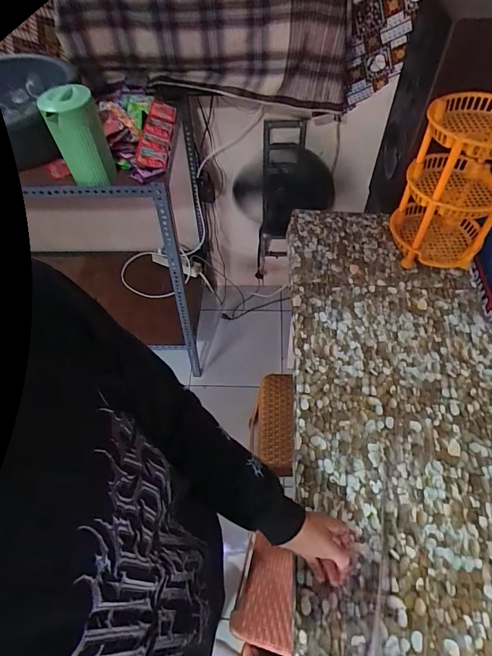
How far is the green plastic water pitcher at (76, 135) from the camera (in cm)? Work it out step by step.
Edge pixels: (57, 86), (107, 186)
Physical span ~ 24.6 cm
Span in the image = sqrt((107 - 57)**2 + (186 - 86)**2) = 112 px
Focal length ~ 390 px
Depth = focal length * physical span / span in the image = 390 * 24.6 / 112 = 85.7 cm
